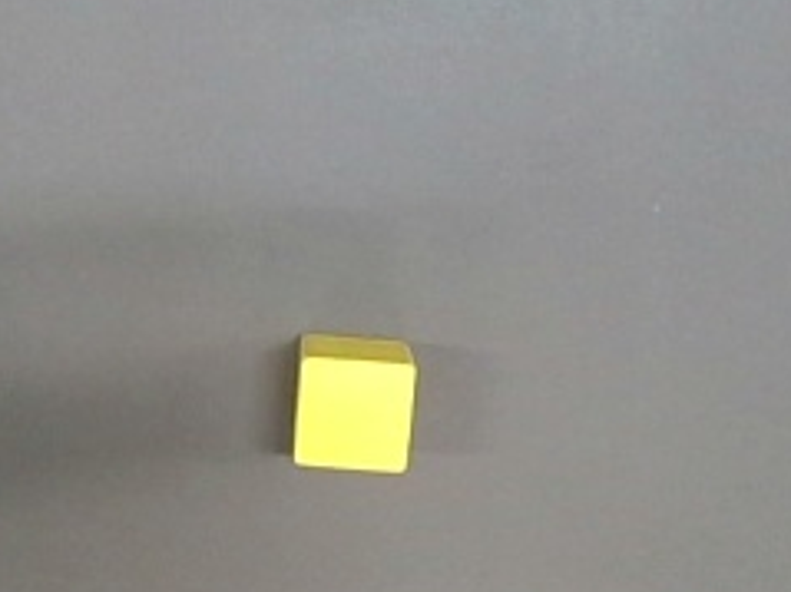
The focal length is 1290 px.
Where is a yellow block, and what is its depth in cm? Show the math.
Location: (352, 385)
Opposite edges: (350, 467), (360, 339)
Size in the image = √((360 − 350)² + (467 − 339)²) = 128 px
True size ≈ 5.6 cm
Distance = focal length × true size / size in the image = 1290 × 5.6 / 128 = 56.4 cm
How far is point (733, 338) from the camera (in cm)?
59.2
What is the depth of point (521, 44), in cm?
57.3
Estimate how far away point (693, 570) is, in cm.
61.0
